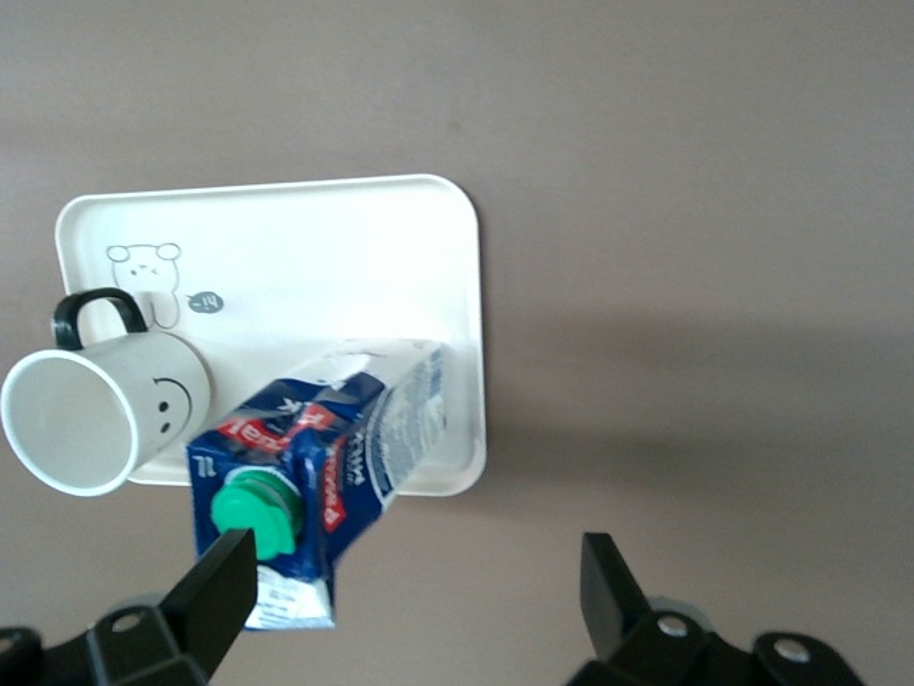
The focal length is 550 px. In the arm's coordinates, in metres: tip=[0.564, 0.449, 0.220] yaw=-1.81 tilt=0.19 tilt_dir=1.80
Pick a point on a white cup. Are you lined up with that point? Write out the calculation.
White cup: pixel (93, 410)
Going straight down, the gripper lands at: (496, 368)
Gap right in the picture ≈ -0.292 m
Gap up in the picture ≈ -0.032 m
Picture right, in the arm's axes = (cos(yaw), sin(yaw)) = (cos(-1.81), sin(-1.81)) = (-0.237, -0.972)
Picture up, in the arm's axes = (-sin(yaw), cos(yaw)) = (0.972, -0.237)
Move = gap right × picture right + gap up × picture up = -0.292 × (-0.237, -0.972) + (-0.032) × (0.972, -0.237) = (0.038, 0.291) m
New position = tip + move = (0.564, 0.449) + (0.038, 0.291) = (0.602, 0.740) m
Length of the move = √(0.038² + 0.291²) = 0.293 m
Lined up (within 0.02 m)? 0.293 ≥ 0.02, so no
